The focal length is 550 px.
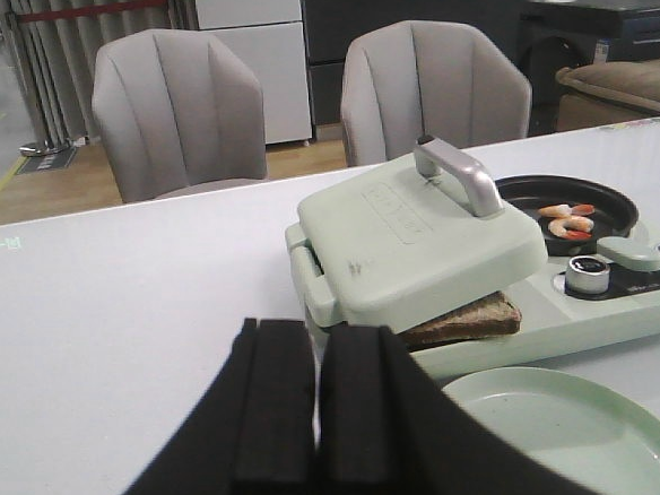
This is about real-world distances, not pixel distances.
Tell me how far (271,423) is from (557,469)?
0.371m

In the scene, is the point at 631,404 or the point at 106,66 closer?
the point at 631,404

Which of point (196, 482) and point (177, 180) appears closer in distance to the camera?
point (196, 482)

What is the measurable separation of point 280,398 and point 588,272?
0.436m

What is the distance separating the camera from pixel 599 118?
1.733 meters

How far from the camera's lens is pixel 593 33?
2.010 m

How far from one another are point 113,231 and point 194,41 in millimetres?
1034

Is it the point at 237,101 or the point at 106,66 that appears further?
the point at 237,101

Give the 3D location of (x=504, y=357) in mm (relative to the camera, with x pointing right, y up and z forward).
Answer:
(138, -87, 446)

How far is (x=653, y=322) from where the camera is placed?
467mm

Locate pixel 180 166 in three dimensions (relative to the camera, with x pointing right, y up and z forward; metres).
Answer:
(-0.466, 0.251, 1.716)

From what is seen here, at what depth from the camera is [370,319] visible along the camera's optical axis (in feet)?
1.343

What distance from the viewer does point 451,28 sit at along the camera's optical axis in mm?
1399

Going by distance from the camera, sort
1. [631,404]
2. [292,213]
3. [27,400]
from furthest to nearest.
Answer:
[292,213] > [27,400] > [631,404]

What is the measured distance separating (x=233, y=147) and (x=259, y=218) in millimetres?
977

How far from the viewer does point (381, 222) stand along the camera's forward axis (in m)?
0.503

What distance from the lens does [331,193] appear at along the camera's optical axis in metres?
0.598

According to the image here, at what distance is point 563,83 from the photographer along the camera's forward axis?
182.6cm

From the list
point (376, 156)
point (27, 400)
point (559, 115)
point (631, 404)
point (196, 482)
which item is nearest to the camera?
point (196, 482)

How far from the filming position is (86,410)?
48.2 cm

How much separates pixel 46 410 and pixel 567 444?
42.2cm

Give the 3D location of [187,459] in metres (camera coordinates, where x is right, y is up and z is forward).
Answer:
(-0.018, -0.027, 0.072)

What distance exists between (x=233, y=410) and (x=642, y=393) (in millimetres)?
462
